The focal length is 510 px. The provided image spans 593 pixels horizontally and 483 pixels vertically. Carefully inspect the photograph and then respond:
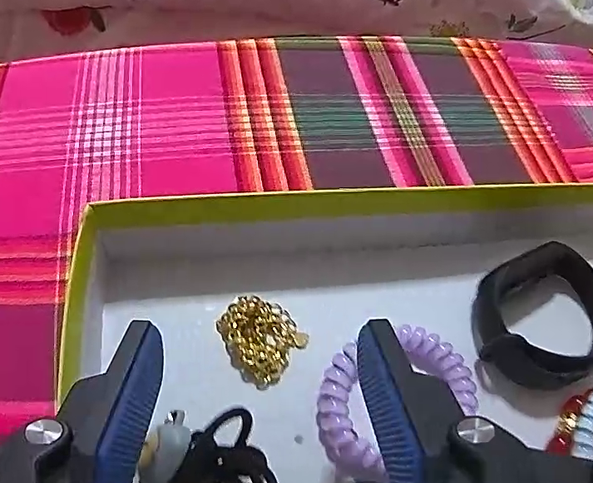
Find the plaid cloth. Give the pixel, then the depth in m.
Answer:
(4, 200), 0.183 m

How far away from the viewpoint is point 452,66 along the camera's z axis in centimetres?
27.1

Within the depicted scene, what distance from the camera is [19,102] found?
0.692ft

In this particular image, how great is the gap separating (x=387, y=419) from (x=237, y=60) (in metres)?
0.200

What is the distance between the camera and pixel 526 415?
16.6 centimetres

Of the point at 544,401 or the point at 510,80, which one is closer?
the point at 544,401

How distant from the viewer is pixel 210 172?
20.6 cm

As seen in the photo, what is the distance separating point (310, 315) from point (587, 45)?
63.5cm

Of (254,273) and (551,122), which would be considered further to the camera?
(551,122)

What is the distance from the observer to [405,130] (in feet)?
0.779

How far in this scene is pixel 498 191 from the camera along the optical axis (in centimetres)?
18.1

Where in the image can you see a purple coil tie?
(341,400)

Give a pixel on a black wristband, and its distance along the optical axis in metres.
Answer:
[545,312], 0.191 metres

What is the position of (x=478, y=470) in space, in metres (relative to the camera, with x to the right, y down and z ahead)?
(0.029, 0.037, 0.072)

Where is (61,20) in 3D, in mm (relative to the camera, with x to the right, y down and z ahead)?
(-236, -220, 441)

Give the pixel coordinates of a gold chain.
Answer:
(262, 339)

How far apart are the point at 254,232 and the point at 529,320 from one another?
11.4 centimetres

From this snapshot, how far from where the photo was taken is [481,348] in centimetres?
17.2

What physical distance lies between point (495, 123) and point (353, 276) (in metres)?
0.130

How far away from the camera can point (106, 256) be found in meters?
0.163

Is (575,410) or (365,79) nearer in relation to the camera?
(575,410)
